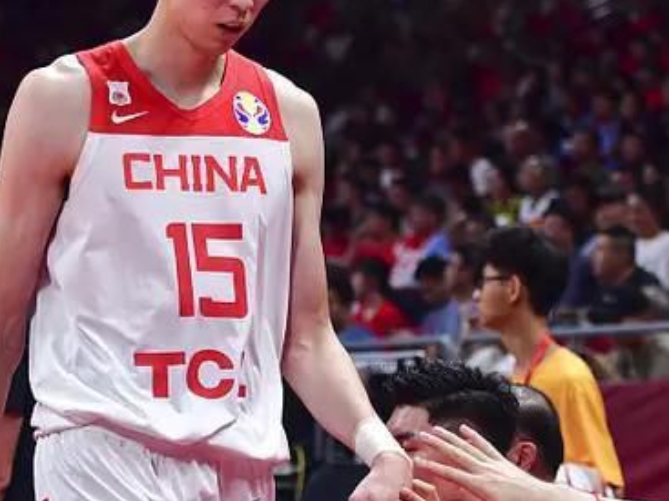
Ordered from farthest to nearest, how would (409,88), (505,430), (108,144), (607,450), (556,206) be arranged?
(409,88) > (556,206) > (607,450) > (505,430) > (108,144)

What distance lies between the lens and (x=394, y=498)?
11.7 feet

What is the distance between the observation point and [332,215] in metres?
16.0

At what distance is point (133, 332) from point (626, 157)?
34.7ft

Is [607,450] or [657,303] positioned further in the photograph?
[657,303]

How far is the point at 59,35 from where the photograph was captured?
911 inches

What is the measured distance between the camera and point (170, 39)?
151 inches

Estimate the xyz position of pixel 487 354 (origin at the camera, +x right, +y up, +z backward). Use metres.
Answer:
(0.71, -0.48, -9.43)

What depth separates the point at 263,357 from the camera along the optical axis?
3852 mm

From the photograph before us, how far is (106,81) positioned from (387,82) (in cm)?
1648

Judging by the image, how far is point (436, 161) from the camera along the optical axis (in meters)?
16.5

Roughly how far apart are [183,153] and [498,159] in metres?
11.9

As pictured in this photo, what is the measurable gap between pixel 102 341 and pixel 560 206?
28.7 ft

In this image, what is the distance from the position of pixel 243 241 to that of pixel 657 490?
5076 millimetres

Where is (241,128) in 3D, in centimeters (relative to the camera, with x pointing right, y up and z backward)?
(-18, 23, -387)

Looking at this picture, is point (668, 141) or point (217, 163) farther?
point (668, 141)

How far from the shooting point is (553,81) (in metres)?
17.5

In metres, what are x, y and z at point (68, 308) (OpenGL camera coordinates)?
(-0.49, -0.11, -3.74)

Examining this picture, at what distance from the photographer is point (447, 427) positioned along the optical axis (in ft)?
16.9

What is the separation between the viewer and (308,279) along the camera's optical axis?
4.00m

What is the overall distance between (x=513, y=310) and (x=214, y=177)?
3.76 m

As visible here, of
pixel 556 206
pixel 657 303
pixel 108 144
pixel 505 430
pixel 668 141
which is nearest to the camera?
pixel 108 144
